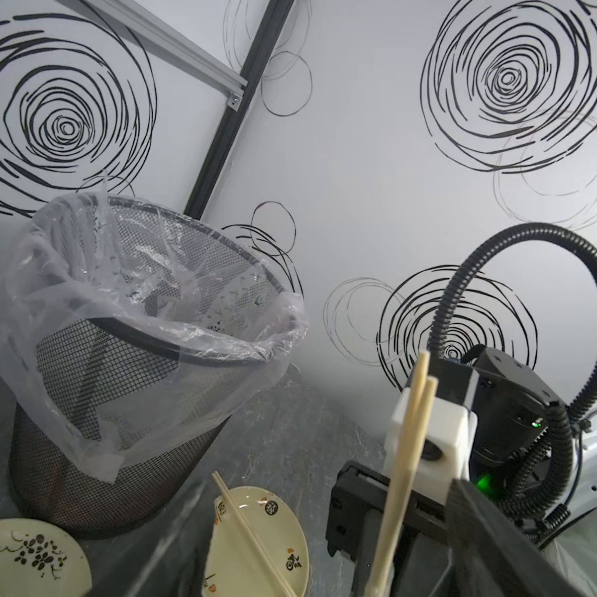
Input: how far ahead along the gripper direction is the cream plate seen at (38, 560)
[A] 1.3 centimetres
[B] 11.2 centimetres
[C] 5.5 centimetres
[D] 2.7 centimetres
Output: [B]
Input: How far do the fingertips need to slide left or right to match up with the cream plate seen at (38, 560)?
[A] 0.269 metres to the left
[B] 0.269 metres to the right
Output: [A]
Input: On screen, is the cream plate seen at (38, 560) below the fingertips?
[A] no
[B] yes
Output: [B]
